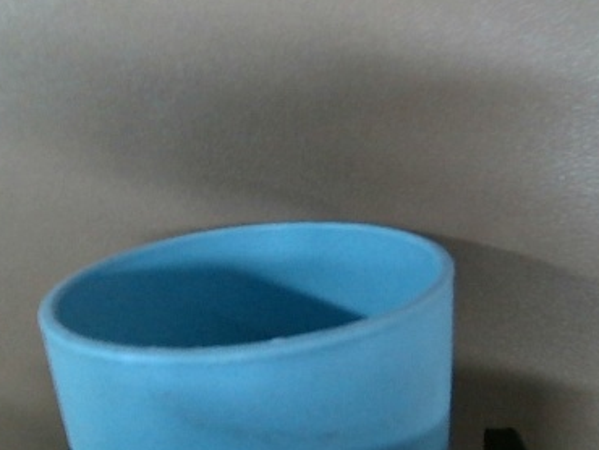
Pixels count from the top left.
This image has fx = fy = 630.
### How far from the camera would you say the cup near x=259, y=423 is? A rough figure will do.
approximately 10 cm

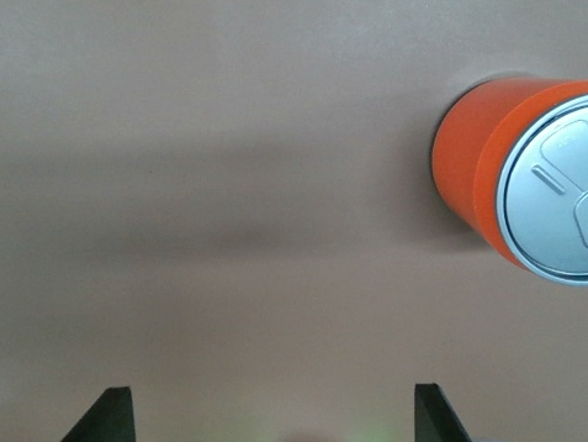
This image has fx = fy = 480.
### How far from the camera would you say the orange can near x=568, y=179 is? A rough figure will do.
approximately 38 cm

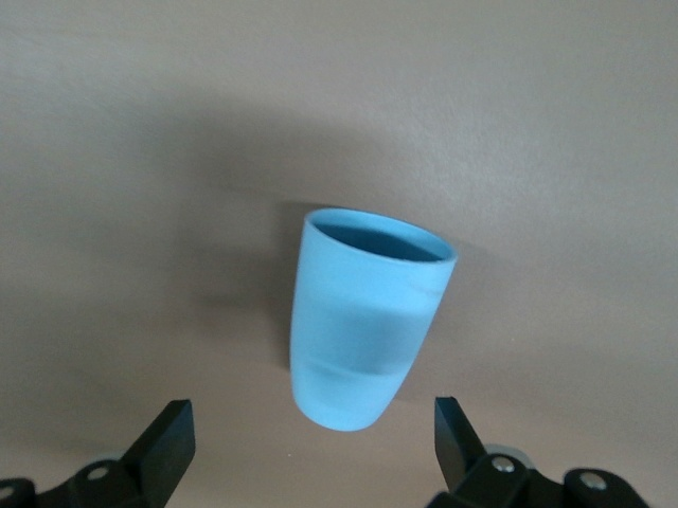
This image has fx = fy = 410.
### How far from the camera would you say the spot at pixel x=180, y=361 is? A rough figure will do.
approximately 27 cm

